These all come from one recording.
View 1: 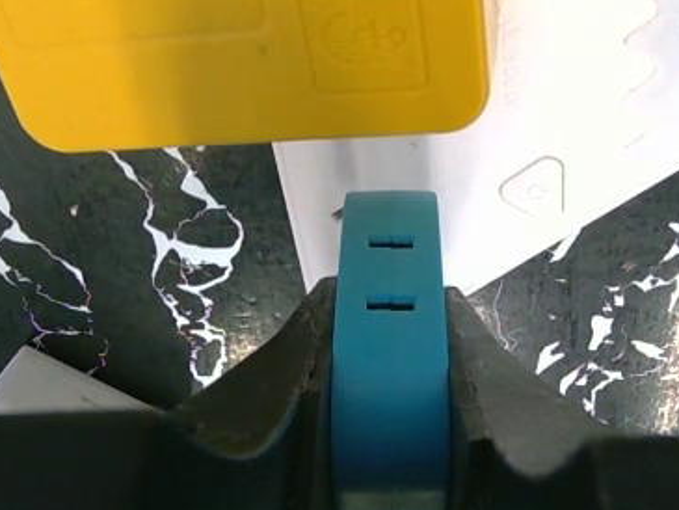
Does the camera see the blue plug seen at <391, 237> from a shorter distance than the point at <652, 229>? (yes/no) Yes
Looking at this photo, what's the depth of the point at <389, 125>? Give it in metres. 0.083
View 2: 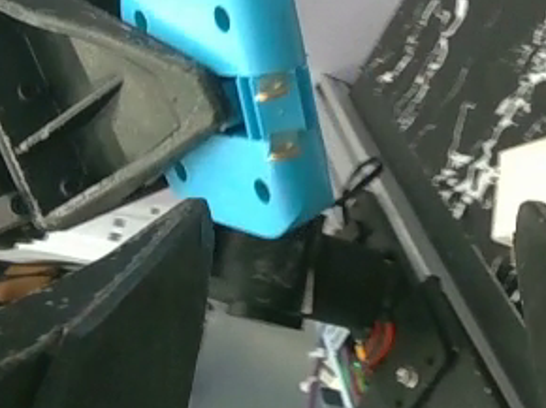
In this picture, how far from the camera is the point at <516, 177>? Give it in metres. 0.425
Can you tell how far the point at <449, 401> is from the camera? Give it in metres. 0.469
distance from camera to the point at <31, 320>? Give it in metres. 0.091
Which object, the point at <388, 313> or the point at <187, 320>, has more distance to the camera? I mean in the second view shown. point at <388, 313>
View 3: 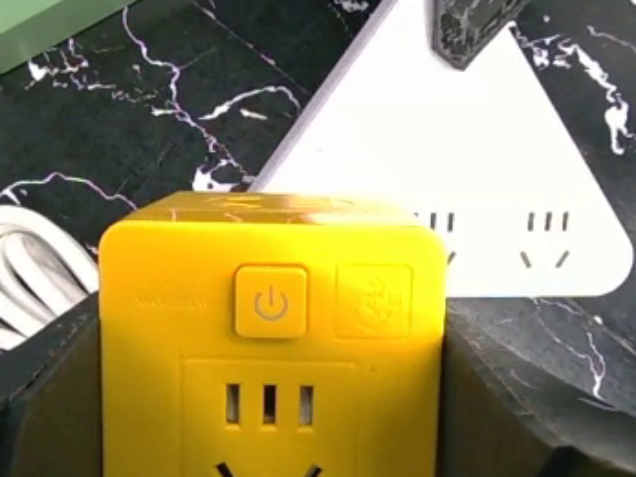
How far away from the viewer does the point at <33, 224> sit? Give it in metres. 0.254
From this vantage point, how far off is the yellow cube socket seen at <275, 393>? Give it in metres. 0.122
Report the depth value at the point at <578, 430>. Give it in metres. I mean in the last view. 0.085
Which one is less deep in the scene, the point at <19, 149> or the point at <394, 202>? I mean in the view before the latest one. point at <19, 149>
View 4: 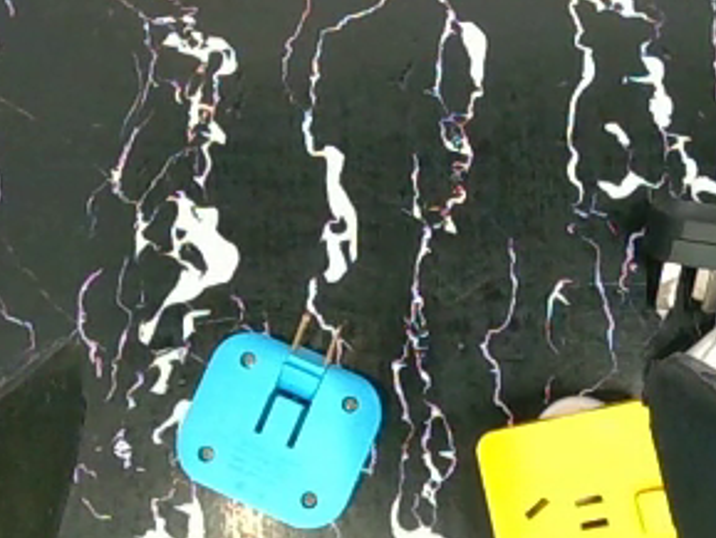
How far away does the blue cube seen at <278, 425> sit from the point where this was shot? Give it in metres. 0.342
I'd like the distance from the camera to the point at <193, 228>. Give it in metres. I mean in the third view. 0.119
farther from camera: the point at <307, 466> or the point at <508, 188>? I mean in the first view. point at <508, 188>
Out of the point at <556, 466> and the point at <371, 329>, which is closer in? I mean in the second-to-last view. point at <556, 466>
